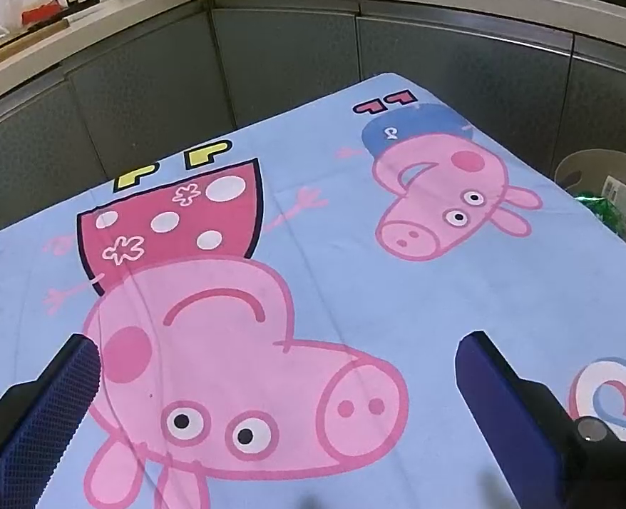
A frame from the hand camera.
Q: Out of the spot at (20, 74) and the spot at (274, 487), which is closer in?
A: The spot at (274, 487) is nearer.
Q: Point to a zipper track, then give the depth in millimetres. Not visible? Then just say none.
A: none
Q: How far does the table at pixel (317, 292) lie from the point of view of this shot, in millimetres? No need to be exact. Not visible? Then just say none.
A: Maybe 340 millimeters.
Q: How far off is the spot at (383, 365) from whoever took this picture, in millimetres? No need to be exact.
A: It's about 294 millimeters away.
